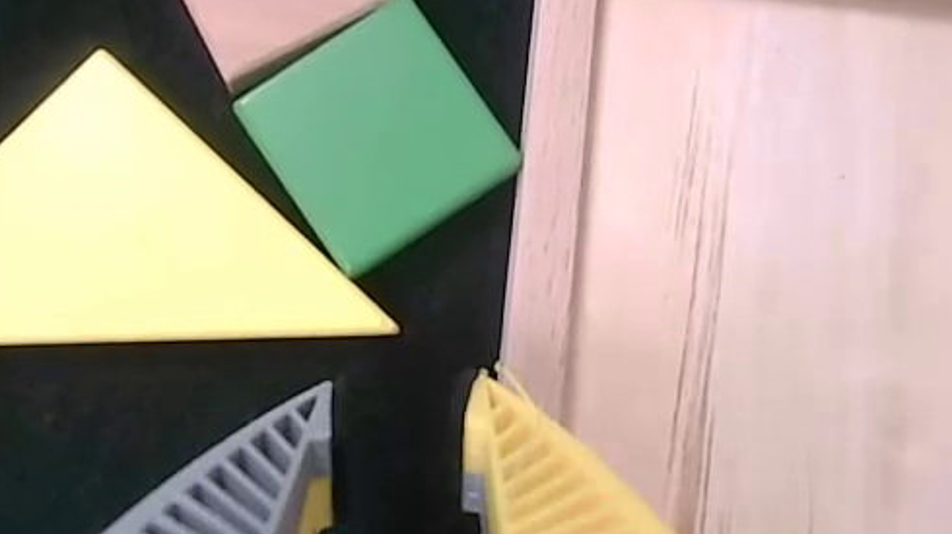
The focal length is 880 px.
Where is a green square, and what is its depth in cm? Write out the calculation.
Pixel: (374, 131)
Edges: (290, 193), (465, 76)
Size in pixels = sqrt((465 - 290)^2 + (193 - 76)^2) = 211 px
Actual size: about 3.7 cm
Distance from the camera = focal length * actual size / size in pixels = 880 * 3.7 / 211 = 15.4 cm
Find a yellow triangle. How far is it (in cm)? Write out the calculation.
Pixel: (102, 228)
Edges: (91, 57), (99, 340)
Size in pixels = sqrt((99 - 91)^2 + (340 - 57)^2) = 283 px
Actual size: about 5.3 cm
Distance from the camera = focal length * actual size / size in pixels = 880 * 5.3 / 283 = 16.5 cm
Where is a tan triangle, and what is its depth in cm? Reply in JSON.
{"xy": [261, 0], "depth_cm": 16.3}
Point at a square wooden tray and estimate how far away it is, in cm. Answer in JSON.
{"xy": [770, 305], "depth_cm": 15.7}
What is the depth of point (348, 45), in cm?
15.6
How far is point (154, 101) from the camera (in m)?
0.161
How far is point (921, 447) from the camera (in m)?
0.153
